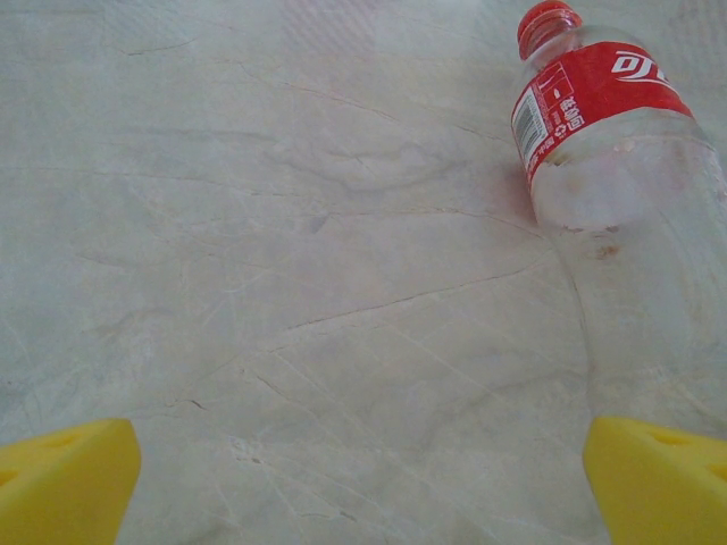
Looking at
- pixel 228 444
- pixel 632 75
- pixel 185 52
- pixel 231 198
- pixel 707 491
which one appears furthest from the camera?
pixel 185 52

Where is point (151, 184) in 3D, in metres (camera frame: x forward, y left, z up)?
(0.203, 0.094, 0.041)

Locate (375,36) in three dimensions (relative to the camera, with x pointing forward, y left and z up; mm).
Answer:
(292, -12, 156)

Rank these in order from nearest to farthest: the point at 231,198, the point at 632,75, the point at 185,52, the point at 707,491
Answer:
the point at 707,491 → the point at 632,75 → the point at 231,198 → the point at 185,52

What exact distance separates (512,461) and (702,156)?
12.0cm

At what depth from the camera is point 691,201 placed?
5.89 inches

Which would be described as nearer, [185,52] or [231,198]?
[231,198]

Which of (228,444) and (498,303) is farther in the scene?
(498,303)

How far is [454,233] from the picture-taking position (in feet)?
0.640

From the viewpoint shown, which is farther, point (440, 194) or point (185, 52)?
point (185, 52)

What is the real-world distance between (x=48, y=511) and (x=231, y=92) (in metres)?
0.228

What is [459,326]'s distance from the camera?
0.168 metres

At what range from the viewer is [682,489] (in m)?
0.067

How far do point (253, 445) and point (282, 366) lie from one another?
0.028 metres

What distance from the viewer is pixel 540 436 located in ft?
0.476

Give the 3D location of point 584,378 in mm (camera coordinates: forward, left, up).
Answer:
(158, -81, -37)

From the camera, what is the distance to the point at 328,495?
0.132m

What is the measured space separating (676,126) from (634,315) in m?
0.071

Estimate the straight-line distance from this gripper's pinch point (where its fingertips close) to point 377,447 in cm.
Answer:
5.2

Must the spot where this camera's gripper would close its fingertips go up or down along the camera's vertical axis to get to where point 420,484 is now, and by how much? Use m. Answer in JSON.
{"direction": "down", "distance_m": 0.029}

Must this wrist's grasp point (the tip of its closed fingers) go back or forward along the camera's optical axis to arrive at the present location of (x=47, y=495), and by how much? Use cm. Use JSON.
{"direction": "back", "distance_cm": 2.6}

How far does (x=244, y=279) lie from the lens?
0.175 m

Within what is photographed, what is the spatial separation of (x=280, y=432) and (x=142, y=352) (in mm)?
57

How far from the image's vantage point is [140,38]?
0.910ft

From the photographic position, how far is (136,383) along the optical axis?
14.9 cm

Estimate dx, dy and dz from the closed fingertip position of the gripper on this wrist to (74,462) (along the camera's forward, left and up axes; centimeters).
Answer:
(-2.0, 4.8, 0.4)

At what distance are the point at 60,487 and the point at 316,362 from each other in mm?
93
